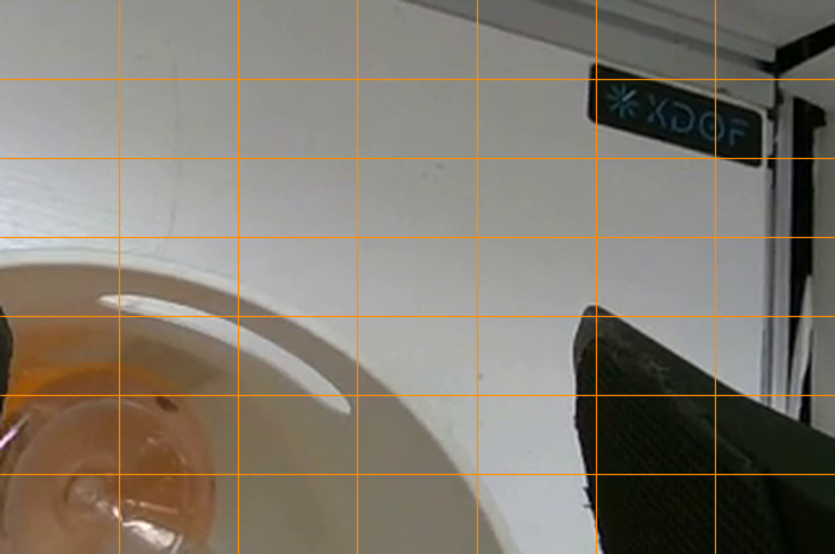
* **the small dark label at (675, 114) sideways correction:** 19.1cm to the right
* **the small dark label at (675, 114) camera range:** 54.8cm
